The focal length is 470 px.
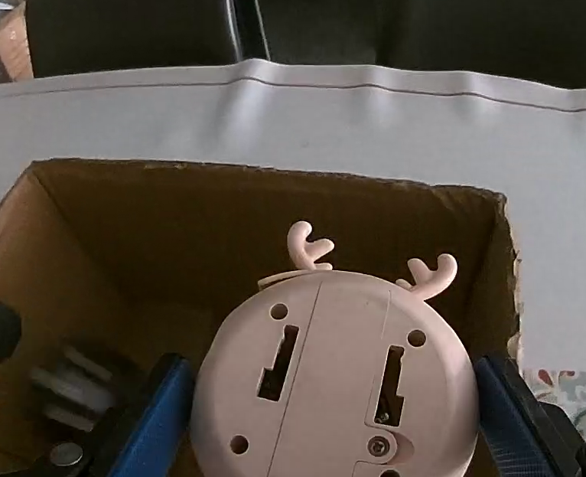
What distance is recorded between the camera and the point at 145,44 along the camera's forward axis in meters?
0.55

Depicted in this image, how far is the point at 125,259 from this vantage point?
27.2cm

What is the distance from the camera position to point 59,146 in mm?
474

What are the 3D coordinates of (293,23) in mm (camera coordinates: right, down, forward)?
(-10, -894, 1825)

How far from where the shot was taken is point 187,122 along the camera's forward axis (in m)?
0.46

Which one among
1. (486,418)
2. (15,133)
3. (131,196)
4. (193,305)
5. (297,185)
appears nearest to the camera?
(486,418)

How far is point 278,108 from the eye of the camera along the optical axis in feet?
1.46

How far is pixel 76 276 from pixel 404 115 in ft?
1.01

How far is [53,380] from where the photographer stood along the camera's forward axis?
0.24 m

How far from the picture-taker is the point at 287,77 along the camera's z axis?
466 millimetres

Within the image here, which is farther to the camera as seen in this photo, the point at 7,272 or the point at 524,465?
the point at 7,272

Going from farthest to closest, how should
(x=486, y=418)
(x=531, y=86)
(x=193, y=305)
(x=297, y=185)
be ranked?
(x=531, y=86)
(x=193, y=305)
(x=297, y=185)
(x=486, y=418)

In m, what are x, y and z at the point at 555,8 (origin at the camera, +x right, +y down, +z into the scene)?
(0.331, -0.298, 0.484)

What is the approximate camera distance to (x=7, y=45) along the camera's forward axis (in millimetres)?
1421

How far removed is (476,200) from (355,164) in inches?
8.91

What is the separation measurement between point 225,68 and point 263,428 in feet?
1.52

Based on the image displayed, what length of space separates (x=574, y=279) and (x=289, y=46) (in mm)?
1642

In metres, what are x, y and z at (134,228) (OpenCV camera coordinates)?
(-0.084, -0.005, 0.239)

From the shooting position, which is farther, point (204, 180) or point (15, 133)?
point (15, 133)

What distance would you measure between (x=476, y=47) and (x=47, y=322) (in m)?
0.58

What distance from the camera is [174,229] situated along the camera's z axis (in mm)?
231

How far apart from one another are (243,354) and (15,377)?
18.8 cm
